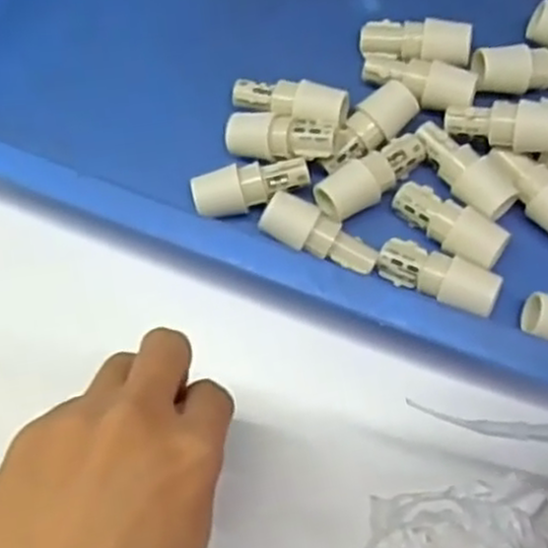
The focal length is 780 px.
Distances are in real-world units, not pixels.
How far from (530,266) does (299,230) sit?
0.107 meters

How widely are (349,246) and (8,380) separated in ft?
0.573

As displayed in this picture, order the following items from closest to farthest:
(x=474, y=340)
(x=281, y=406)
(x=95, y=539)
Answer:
(x=95, y=539) < (x=474, y=340) < (x=281, y=406)

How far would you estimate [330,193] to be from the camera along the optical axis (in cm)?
34.9

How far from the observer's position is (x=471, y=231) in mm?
343

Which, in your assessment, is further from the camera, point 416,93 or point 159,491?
point 416,93

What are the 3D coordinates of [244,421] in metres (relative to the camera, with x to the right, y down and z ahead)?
(-0.013, 0.065, 0.348)

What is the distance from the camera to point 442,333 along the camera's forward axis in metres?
0.314

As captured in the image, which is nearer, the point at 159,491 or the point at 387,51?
the point at 159,491

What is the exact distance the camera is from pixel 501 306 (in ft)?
1.158

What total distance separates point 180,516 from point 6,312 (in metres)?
0.185

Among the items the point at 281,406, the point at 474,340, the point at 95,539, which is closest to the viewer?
the point at 95,539

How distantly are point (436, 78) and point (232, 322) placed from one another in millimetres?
150

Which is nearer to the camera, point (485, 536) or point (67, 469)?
point (67, 469)

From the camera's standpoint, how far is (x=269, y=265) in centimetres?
32.5

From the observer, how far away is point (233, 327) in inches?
14.22

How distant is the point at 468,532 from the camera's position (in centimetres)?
31.7

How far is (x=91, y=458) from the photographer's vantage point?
23.5cm

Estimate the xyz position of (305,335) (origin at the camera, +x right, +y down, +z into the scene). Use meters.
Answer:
(0.014, 0.028, 0.357)

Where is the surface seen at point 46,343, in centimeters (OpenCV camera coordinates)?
(-11.0, 3.3, 37.8)

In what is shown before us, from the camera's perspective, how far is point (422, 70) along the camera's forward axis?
0.366 meters

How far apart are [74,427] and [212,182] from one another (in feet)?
0.476

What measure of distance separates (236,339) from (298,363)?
0.031 m
